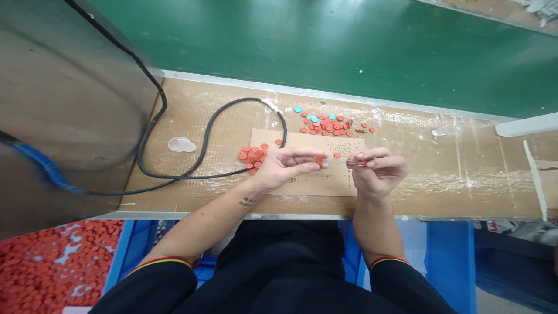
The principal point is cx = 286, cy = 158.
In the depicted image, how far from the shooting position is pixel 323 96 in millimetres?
366

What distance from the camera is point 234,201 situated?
8.65 inches

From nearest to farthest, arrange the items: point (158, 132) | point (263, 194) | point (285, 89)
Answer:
point (263, 194) → point (158, 132) → point (285, 89)

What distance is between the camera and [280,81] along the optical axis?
362mm

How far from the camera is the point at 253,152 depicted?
30.7 centimetres

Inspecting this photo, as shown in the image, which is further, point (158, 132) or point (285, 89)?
point (285, 89)

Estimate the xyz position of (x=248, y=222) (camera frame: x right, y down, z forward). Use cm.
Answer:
(-11.1, 24.6, 39.4)

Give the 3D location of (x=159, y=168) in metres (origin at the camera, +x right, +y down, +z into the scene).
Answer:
(-0.263, 0.029, 0.282)

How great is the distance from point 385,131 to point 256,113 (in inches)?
13.87

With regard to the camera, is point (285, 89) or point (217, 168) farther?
point (285, 89)

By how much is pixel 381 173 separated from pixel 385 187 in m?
0.028

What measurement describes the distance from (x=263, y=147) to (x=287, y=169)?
5.58 inches

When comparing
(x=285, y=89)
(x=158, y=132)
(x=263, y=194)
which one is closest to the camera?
(x=263, y=194)

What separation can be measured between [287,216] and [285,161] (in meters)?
0.177

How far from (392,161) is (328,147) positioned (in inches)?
6.88

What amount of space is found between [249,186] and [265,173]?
0.141ft

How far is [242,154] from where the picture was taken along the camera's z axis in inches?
11.92

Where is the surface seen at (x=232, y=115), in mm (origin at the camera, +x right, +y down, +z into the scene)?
(-128, -131, 320)

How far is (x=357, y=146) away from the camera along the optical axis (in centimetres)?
35.2

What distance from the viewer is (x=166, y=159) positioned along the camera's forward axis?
0.941 feet

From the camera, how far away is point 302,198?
309mm

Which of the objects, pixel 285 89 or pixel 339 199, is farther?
pixel 285 89

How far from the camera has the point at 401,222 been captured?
547 millimetres
